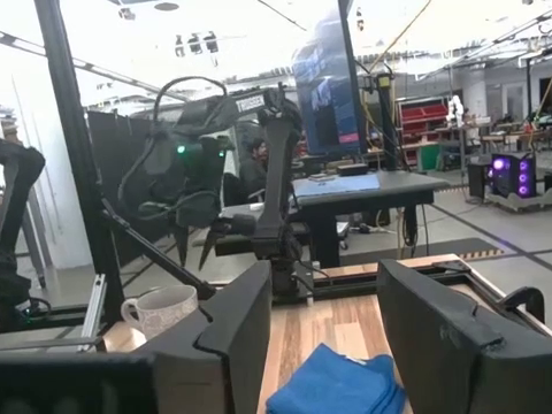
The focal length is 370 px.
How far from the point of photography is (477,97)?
5.26 meters

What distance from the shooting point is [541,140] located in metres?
4.71

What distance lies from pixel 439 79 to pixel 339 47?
4.97 m

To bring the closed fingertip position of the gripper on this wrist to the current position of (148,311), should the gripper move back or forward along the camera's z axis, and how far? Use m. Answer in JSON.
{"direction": "forward", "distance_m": 0.492}

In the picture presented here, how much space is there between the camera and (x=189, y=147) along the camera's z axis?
0.54m

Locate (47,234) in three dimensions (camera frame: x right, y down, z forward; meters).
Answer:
(-2.302, 0.272, 3.828)

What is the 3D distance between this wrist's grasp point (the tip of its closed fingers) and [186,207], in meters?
0.48

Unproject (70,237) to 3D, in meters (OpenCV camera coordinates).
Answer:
(-2.070, 0.307, 3.827)

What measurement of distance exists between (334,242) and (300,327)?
0.49 metres

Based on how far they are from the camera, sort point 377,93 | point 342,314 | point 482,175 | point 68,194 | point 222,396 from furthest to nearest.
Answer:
point 482,175, point 68,194, point 377,93, point 342,314, point 222,396

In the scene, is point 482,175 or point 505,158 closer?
point 505,158

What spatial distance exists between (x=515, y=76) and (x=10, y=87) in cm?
611.9

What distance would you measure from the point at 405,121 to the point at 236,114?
17.622ft

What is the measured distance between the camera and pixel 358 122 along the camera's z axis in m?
0.99

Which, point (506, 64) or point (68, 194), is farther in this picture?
point (506, 64)

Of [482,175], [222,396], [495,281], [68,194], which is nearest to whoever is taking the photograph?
[222,396]

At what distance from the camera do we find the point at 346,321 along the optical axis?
2.168 ft

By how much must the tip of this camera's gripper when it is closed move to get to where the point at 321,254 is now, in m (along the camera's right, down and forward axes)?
(0.123, 0.124, 1.010)

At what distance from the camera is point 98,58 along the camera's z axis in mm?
4317

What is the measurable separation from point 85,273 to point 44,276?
0.37 meters

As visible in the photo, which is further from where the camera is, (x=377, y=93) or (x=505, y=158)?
(x=505, y=158)

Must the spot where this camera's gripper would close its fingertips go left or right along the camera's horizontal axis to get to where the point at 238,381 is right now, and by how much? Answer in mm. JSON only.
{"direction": "left", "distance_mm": 22}

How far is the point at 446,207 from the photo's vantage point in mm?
4952

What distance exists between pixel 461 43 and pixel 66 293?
18.320 ft

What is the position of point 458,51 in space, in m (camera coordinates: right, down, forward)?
(2.531, -2.162, 5.073)

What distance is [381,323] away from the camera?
63.4 centimetres

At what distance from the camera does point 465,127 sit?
5.29 metres
